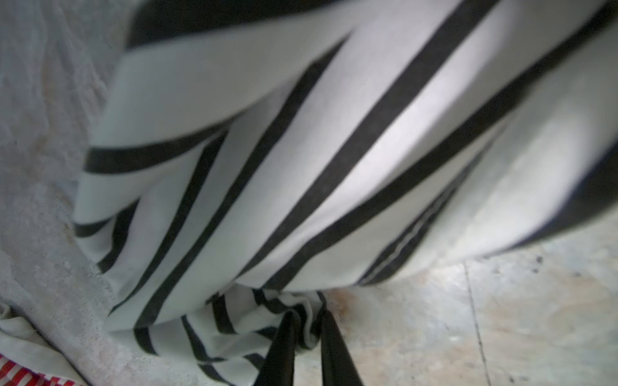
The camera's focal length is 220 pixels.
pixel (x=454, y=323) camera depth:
8.1 cm
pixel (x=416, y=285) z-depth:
8.1 cm
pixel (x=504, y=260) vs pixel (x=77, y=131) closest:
Pixel (x=504, y=260)
